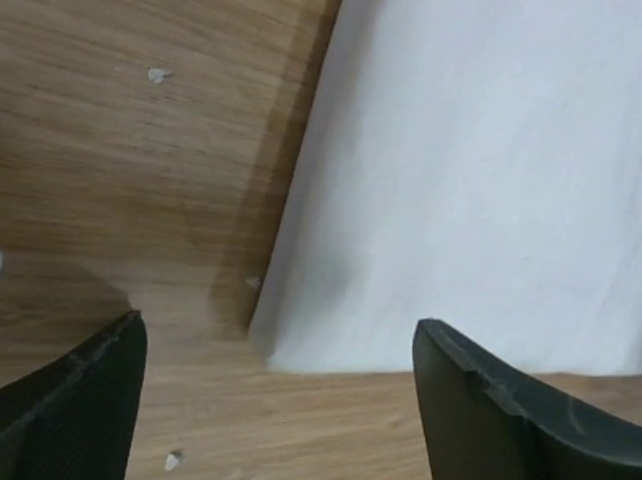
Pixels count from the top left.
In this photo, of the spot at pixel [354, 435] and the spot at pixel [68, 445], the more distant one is the spot at pixel [354, 435].
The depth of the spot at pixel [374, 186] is 0.163 m.
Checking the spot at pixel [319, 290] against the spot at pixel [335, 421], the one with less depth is the spot at pixel [319, 290].
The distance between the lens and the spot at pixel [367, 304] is 0.175 m.
